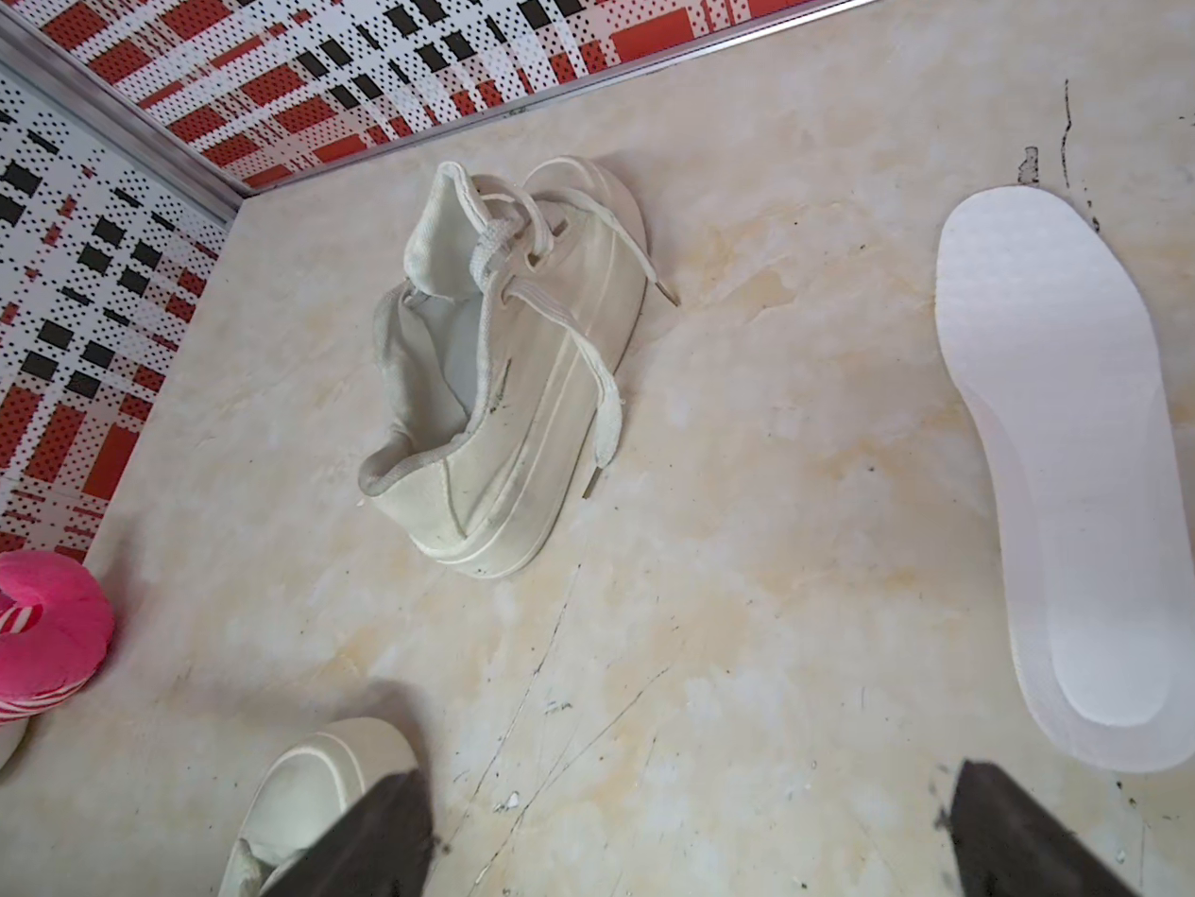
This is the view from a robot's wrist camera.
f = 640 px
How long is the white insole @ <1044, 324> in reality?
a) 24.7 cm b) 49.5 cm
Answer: a)
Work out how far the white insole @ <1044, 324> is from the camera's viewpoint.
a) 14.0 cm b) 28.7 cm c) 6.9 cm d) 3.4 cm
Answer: b)
